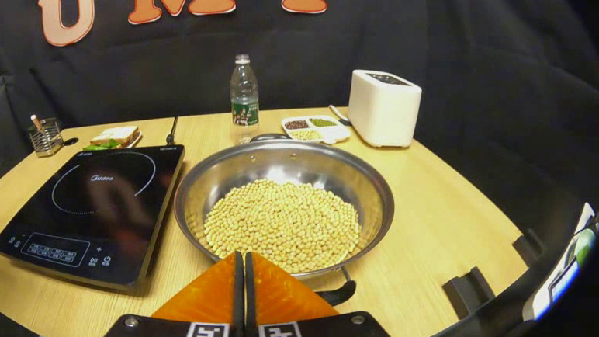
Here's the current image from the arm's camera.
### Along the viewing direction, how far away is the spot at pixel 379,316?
20 centimeters

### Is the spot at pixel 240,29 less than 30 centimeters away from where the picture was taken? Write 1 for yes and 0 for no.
0

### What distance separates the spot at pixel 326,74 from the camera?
79 centimeters

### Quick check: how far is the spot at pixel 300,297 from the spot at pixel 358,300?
16 centimeters

